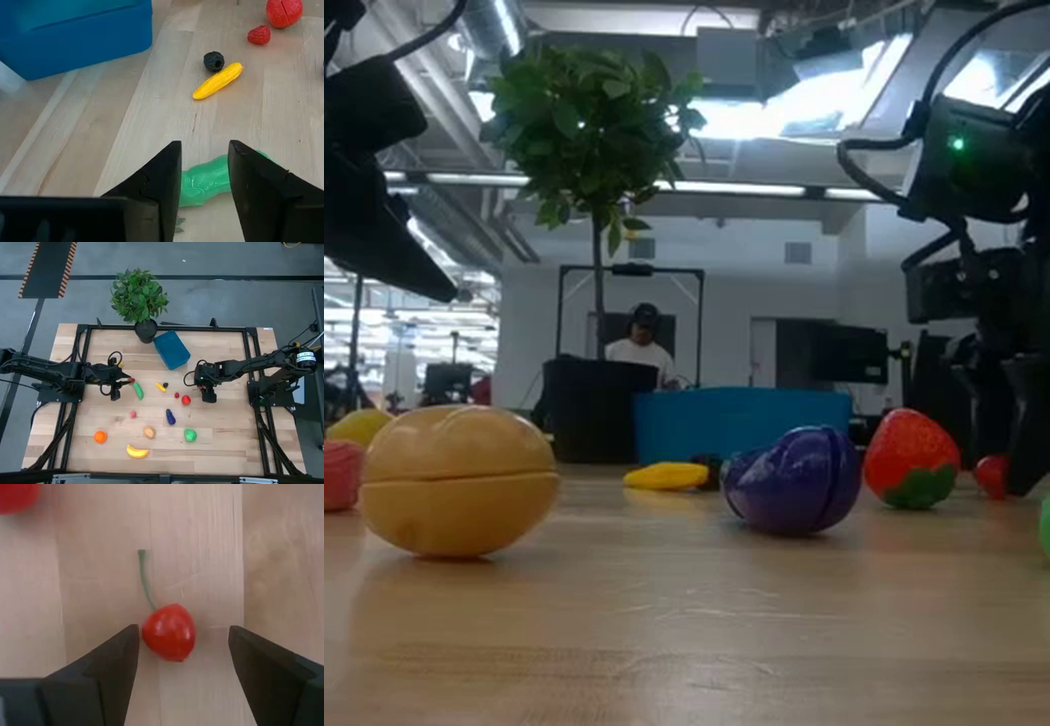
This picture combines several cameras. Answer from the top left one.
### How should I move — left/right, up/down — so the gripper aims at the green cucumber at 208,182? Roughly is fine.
Approximately 0.01 metres to the right and 0.06 metres down.

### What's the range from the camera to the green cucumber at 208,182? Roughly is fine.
Depth: 0.18 metres.

